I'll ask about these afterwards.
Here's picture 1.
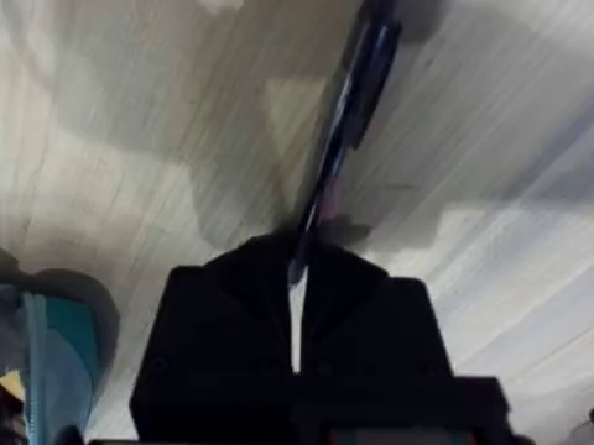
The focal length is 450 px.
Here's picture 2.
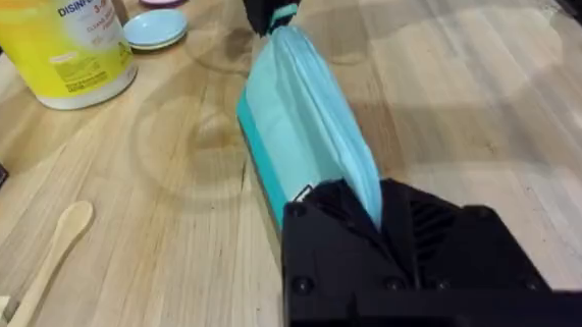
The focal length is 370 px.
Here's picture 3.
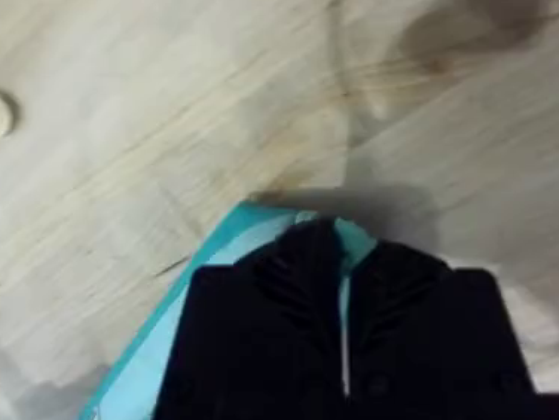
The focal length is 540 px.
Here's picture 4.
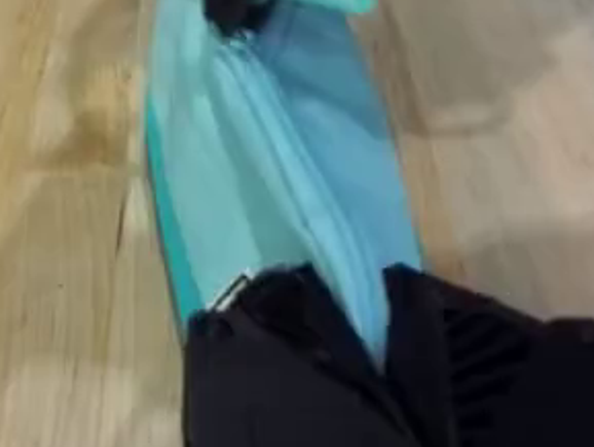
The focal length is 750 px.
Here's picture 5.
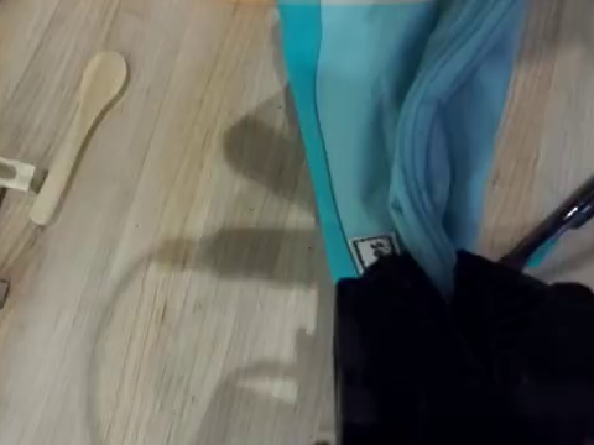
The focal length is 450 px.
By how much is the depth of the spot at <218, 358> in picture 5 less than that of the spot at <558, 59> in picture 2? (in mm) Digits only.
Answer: 142
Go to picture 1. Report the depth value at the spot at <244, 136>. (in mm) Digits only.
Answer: 172
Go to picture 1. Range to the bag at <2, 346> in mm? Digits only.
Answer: 201
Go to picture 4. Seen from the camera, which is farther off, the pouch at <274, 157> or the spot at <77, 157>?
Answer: spot at <77, 157>
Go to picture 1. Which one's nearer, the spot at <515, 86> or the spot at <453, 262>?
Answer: spot at <515, 86>
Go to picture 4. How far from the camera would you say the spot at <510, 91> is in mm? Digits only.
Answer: 374
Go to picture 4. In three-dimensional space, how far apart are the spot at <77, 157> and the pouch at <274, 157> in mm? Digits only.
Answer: 159
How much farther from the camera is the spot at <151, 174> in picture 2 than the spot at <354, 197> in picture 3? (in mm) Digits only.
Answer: 59
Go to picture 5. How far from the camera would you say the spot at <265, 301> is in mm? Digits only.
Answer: 259
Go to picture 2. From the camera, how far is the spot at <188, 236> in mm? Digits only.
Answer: 276
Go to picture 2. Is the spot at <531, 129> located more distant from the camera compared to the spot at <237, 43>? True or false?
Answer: False.
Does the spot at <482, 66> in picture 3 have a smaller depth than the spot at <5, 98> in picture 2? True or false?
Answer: True.
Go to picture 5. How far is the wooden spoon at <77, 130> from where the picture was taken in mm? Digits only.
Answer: 278
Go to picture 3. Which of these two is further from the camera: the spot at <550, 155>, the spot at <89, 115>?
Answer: spot at <89, 115>
